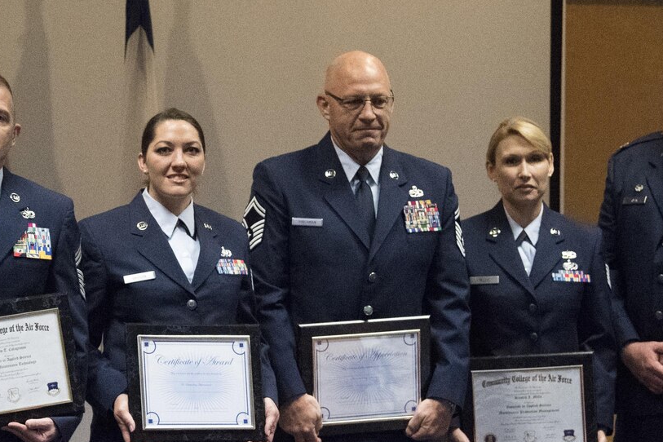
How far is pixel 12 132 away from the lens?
413 cm

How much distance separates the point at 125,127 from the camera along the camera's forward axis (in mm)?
5713

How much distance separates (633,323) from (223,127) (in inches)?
65.5

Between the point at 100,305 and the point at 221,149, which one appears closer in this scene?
the point at 100,305

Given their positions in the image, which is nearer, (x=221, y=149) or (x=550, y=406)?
(x=550, y=406)

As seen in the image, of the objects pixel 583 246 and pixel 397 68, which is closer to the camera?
pixel 583 246

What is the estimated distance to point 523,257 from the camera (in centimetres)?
486

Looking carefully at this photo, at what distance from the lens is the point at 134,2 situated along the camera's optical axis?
18.5ft

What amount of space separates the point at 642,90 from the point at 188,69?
6.27 feet

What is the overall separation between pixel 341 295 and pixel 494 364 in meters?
0.52

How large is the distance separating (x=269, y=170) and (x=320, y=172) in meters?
0.14

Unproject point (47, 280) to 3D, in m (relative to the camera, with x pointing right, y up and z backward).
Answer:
(-0.73, -0.15, -4.17)

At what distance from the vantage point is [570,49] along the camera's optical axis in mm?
6553

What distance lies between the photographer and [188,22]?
5.83 m

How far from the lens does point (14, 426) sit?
13.0ft

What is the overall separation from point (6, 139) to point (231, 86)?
1.83m

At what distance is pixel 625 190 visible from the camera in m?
5.12

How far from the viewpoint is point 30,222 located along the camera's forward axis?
4.13 meters

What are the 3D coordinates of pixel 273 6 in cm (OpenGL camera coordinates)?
(-21, 77, -594)

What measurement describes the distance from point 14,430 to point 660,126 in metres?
3.47

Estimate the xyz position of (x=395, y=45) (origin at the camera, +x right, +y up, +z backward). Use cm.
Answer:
(23, 64, -611)
